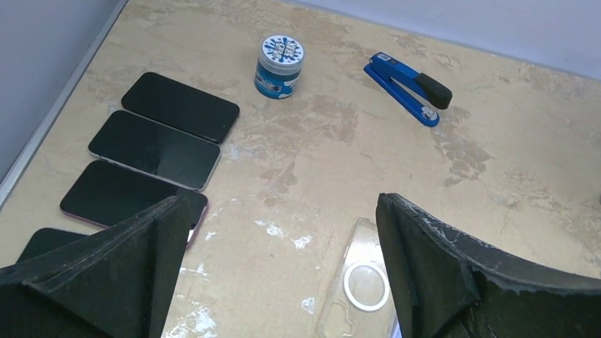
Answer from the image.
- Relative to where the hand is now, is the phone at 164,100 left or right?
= left
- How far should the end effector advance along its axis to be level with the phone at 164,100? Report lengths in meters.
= 0.283
